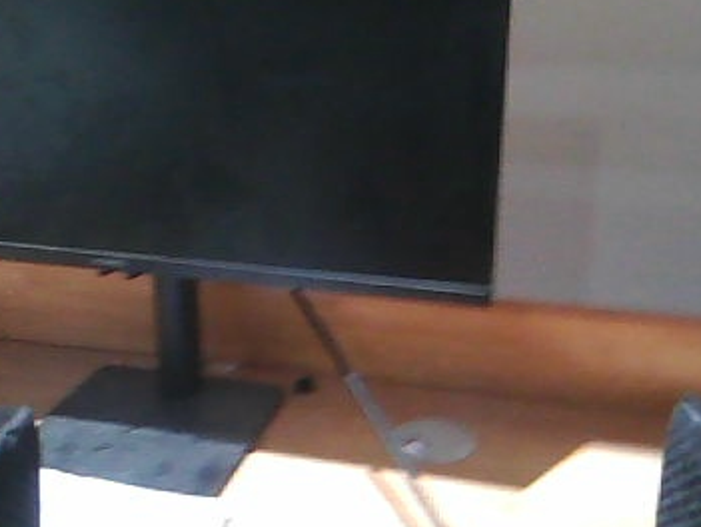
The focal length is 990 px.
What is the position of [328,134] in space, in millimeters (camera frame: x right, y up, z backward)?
(-13, 82, -629)

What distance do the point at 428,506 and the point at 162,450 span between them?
8.44 inches

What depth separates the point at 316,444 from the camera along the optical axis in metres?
0.77

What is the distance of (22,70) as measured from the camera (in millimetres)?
676

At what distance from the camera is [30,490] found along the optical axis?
11.8cm

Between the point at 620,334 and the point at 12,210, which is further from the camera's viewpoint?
the point at 620,334

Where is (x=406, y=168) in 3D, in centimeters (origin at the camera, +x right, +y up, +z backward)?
(3.6, 6.0, -62.1)

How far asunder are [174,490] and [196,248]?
17.1 cm

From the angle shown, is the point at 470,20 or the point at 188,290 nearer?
the point at 470,20

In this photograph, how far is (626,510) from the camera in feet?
2.25

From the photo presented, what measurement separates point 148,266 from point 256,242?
86 millimetres

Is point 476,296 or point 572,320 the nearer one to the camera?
point 476,296

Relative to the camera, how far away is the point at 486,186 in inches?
24.03

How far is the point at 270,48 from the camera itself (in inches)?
24.48

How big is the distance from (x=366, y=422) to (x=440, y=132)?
28.8 cm

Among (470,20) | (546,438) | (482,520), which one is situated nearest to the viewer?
(470,20)

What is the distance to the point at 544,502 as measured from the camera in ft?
2.29

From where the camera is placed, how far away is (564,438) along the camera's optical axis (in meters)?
0.78

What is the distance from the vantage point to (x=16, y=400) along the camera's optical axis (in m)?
0.84

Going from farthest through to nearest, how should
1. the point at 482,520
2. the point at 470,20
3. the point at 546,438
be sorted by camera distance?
the point at 546,438 → the point at 482,520 → the point at 470,20

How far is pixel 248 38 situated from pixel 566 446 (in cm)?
39.1

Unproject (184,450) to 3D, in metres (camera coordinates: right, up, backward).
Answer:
(-0.124, -0.140, -0.750)

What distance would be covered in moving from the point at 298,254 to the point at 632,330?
0.30m
